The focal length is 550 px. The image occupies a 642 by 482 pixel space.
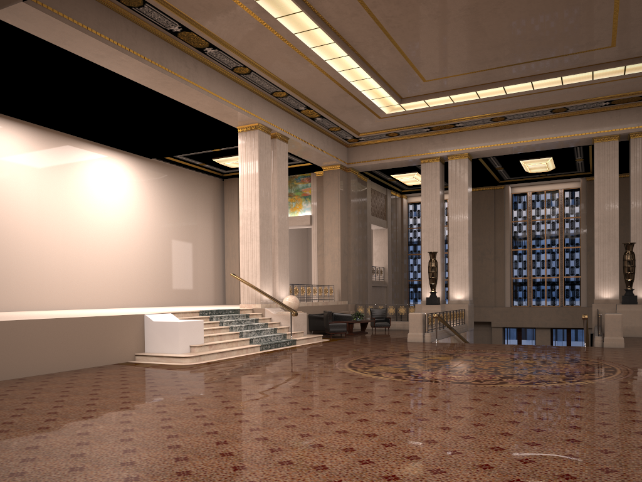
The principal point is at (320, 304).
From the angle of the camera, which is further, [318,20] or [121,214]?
[121,214]

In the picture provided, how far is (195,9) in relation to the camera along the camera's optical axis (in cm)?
1151

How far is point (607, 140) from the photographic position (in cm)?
1783

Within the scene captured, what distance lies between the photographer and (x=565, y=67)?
1502 centimetres

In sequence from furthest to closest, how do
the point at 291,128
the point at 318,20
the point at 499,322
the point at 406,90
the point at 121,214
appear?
1. the point at 499,322
2. the point at 121,214
3. the point at 291,128
4. the point at 406,90
5. the point at 318,20

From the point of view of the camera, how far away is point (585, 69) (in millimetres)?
15015

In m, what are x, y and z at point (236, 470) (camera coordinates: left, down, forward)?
(0.64, 1.26, 4.19)

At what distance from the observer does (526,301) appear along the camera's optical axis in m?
25.9

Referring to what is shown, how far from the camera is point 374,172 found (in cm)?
2336

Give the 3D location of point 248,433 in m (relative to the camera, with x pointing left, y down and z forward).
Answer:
(0.69, 1.24, 5.29)

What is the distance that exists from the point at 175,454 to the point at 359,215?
19173mm

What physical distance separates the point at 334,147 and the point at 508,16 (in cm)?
918

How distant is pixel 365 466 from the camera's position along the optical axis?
4242mm

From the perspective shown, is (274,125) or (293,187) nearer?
(274,125)

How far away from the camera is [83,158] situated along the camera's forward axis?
57.1ft

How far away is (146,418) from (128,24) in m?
9.20

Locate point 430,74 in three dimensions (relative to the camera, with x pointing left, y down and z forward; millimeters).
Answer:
(-3047, -6402, 15383)

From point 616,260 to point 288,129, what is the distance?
1134 centimetres

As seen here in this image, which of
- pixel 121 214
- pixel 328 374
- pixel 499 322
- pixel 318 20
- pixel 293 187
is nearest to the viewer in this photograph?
pixel 328 374

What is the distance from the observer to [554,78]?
50.6 ft

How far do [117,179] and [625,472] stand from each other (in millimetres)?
18077

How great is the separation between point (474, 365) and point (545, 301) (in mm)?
17133

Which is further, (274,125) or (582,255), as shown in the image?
(582,255)
